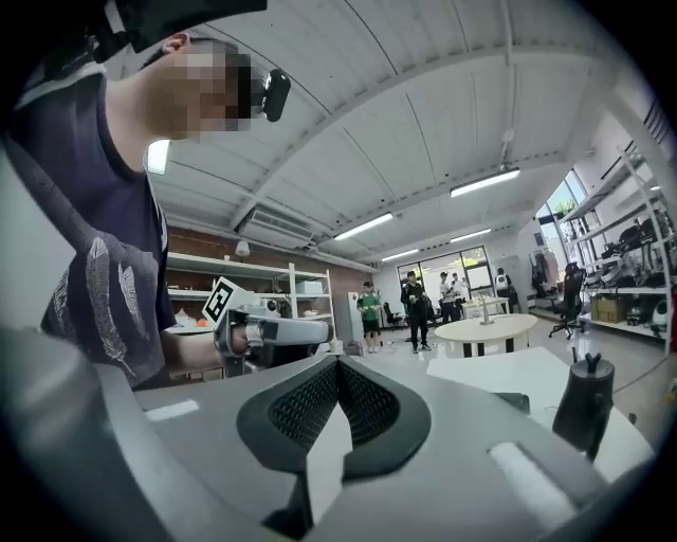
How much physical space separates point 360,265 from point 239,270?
12.268 feet

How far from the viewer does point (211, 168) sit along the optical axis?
4.649 ft

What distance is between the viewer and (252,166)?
1580 millimetres

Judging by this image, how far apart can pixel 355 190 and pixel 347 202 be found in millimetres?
320

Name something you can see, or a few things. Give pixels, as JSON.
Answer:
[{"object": "kettle", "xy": [583, 402]}]

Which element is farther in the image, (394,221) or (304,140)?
(394,221)

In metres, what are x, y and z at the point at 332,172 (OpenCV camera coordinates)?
(-0.089, -1.385, 1.891)

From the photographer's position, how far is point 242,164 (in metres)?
1.515

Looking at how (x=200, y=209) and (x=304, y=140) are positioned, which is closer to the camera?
(x=304, y=140)

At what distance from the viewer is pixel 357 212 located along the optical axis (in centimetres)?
289.5

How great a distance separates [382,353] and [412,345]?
29.70 inches

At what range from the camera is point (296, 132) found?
4.216 ft

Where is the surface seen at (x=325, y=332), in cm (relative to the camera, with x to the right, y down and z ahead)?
(-1.6, 6.3, 17.4)

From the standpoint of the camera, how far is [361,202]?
262.3 cm

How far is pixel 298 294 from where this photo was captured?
108.67 inches

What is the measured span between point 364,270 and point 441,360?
205.46 inches

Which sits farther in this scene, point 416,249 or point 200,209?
point 416,249

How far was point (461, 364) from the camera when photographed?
1.946 feet
